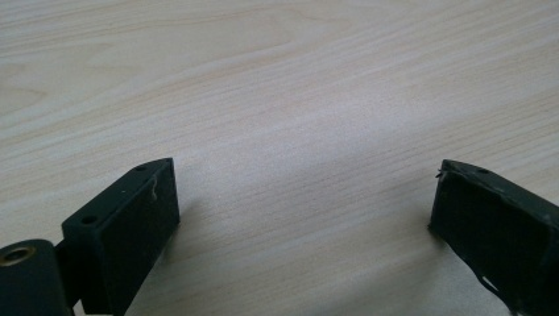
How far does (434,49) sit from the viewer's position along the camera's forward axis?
0.148 metres

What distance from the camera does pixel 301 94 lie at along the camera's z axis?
5.35 inches

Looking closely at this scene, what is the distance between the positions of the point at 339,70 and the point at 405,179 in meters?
0.062

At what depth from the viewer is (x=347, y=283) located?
0.103 m

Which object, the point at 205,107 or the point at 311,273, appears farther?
the point at 205,107

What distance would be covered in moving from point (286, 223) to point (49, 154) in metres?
0.107

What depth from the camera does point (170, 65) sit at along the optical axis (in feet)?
0.471

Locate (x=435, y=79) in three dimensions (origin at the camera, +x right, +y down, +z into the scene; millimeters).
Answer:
(77, -39, 140)

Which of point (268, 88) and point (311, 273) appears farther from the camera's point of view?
point (268, 88)

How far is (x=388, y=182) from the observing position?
0.118 m

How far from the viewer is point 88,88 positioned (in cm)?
13.8

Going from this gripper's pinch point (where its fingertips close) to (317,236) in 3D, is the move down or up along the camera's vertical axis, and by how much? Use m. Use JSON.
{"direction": "down", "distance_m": 0.022}

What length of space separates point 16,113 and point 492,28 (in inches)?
9.67

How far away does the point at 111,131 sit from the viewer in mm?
128

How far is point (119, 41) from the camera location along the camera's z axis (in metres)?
0.151

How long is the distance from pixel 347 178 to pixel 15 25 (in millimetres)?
196

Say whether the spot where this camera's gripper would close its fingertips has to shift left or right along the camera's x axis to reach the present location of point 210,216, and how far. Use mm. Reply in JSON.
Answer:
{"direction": "left", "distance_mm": 37}

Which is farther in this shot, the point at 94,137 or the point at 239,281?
the point at 94,137

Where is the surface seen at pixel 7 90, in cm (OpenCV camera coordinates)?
(-13.3, -3.3, 13.9)

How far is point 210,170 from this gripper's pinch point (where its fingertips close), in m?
0.039

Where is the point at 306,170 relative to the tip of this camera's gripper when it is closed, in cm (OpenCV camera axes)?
(0.2, -0.2, 0.6)

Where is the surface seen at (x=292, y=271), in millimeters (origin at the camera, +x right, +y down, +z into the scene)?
(5, 42, 105)

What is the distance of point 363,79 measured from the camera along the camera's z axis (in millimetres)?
139

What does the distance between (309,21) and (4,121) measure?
15.7cm
